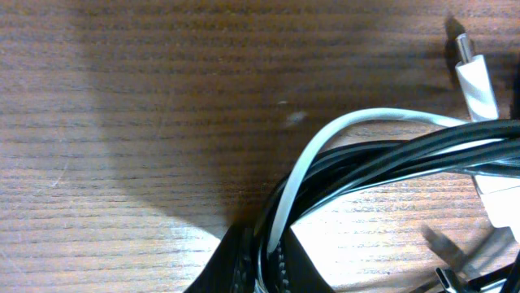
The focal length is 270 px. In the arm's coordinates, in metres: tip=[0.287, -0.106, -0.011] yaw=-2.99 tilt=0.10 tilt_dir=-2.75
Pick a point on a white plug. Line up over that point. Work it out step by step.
White plug: at (497, 188)
Spot straight below the gripper: (259, 240)
Error right in the picture ≈ 0.081 m
Error up in the picture ≈ 0.020 m
Picture right, in the arm's axes = (cos(yaw), sin(yaw)) = (cos(-2.99), sin(-2.99)) = (-0.989, -0.151)
Picture up, in the arm's axes = (-sin(yaw), cos(yaw)) = (0.151, -0.989)
Move = error right · picture right + error up · picture up = 0.081 · (-0.989, -0.151) + 0.020 · (0.151, -0.989) = (-0.077, -0.032) m
Goal = tip + move = (0.287, -0.106) + (-0.077, -0.032) = (0.210, -0.138) m
Length of the move = √((-0.077)² + (-0.032)²) = 0.083 m
Lined up before moving (within 0.02 m)? 0.083 ≥ 0.02, so no
